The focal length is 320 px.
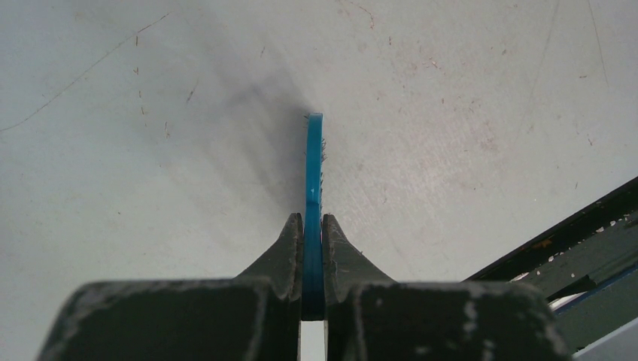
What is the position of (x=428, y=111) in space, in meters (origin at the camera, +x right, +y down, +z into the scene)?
(0.085, -0.055, 0.255)

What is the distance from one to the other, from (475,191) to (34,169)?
343 millimetres

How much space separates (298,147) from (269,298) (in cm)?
21.5

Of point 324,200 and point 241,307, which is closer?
point 241,307

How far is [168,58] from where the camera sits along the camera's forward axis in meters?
0.221

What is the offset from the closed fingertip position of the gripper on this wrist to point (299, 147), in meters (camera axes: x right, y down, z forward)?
(-0.014, -0.044, 0.100)

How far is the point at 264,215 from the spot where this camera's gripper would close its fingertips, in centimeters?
11.8

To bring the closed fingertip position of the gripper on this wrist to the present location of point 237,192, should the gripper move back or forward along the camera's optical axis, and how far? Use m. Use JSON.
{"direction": "forward", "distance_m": 0.102}

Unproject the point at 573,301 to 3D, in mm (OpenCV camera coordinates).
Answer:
(254, 121, 321)

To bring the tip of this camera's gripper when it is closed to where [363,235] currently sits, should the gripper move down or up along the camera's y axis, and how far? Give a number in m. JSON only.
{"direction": "down", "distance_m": 0.028}

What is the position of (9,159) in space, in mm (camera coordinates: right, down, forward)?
(-217, -16, 224)

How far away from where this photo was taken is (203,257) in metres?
0.261

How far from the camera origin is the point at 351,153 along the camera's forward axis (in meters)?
0.256

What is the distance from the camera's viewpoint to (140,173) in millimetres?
238

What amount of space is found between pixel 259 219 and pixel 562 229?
0.920 feet

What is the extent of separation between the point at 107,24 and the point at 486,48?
27.2 cm

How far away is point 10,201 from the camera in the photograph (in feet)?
0.758

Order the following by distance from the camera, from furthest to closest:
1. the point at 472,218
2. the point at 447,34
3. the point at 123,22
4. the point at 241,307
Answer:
the point at 472,218
the point at 447,34
the point at 123,22
the point at 241,307

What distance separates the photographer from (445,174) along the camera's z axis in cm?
27.1

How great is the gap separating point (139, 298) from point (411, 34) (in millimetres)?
253

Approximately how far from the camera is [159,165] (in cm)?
23.8

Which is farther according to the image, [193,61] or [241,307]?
[193,61]

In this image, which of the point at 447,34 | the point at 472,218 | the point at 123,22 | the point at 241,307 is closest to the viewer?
the point at 241,307

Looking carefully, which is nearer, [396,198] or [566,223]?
[396,198]

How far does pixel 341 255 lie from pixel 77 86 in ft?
0.750

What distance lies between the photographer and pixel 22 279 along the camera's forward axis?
0.246 m

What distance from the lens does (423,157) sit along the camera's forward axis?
0.868 ft
